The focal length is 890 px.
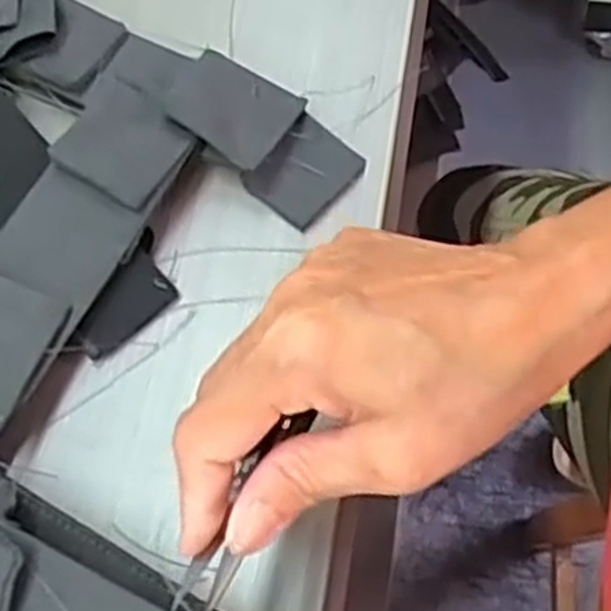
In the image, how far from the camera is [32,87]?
426 mm

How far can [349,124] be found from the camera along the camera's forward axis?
1.331 ft

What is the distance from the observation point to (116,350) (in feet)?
1.257

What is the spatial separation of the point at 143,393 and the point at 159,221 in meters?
0.075

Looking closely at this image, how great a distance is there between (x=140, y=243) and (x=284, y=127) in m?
0.080

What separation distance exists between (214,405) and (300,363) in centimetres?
3.0

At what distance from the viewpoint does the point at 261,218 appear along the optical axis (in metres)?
0.398

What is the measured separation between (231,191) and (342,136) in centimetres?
5.6

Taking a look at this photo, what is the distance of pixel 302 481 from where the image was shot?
0.266m

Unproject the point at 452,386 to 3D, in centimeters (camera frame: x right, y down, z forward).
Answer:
(4.1, 2.2, 24.4)

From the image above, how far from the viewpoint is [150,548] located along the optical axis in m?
0.357

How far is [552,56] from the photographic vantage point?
118.9cm

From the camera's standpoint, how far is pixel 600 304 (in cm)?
25.1

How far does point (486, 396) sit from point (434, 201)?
0.478m

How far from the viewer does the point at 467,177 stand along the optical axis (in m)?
0.717

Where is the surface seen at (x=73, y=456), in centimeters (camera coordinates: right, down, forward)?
(-8.8, 5.7, 37.6)

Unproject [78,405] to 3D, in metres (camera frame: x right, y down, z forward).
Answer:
(-0.088, 0.038, 0.382)
